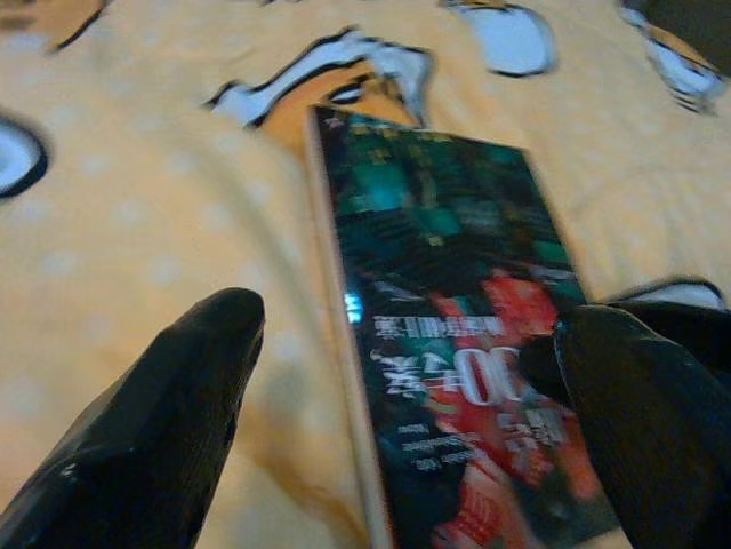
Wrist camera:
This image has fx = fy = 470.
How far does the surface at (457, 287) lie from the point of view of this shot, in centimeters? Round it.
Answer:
Close to 19 cm.
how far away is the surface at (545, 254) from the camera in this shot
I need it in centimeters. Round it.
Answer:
23 cm or so.
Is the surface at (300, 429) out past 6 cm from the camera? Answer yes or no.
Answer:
Yes
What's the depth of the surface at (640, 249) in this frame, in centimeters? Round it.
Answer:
Around 27 cm.
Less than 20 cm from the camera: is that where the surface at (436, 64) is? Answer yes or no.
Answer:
No
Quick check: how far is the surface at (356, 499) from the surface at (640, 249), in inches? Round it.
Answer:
About 9 in, straight-line.
